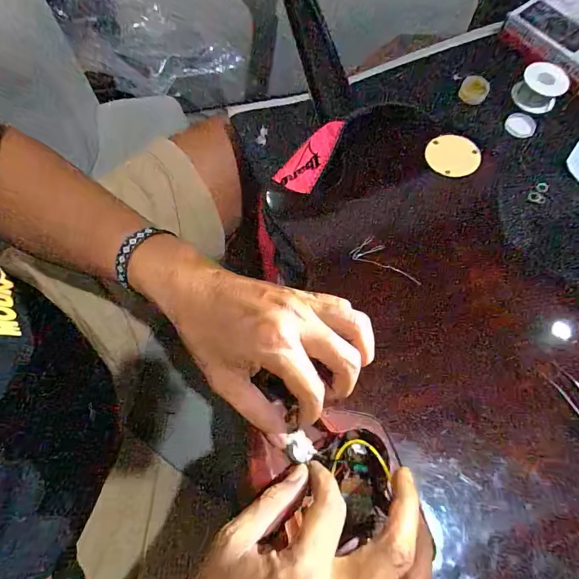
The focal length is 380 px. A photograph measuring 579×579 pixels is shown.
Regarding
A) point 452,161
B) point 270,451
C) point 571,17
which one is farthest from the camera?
point 571,17

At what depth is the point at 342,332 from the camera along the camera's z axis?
24.3 centimetres

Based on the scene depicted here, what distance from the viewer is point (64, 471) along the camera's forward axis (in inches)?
15.21

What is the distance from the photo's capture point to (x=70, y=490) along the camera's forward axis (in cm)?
38.2

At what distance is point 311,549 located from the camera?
0.196 m

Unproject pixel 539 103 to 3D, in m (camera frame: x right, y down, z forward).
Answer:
(0.310, -0.230, 0.472)

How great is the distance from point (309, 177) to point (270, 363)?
0.239 m

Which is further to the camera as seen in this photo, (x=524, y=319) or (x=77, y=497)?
(x=524, y=319)

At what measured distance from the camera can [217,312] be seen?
0.242 meters

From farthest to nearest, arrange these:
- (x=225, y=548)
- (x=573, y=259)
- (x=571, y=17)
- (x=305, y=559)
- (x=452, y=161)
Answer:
(x=571, y=17)
(x=573, y=259)
(x=452, y=161)
(x=225, y=548)
(x=305, y=559)

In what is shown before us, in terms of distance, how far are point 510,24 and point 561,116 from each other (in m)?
0.143

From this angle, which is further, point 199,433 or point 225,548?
point 199,433

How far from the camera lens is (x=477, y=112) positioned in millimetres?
480

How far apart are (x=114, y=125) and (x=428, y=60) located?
0.512 meters

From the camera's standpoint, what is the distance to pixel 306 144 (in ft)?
1.326

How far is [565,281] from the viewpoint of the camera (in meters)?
0.446

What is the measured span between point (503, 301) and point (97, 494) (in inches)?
20.14

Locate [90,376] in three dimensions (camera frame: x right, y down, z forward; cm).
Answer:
(-21.7, 9.5, 41.4)

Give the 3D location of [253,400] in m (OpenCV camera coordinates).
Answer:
(-0.024, 0.076, 0.260)

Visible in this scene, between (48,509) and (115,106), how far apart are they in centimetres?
58.8

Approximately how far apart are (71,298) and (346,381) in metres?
0.349

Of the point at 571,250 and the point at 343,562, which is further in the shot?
the point at 571,250

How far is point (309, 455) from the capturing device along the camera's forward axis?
266mm
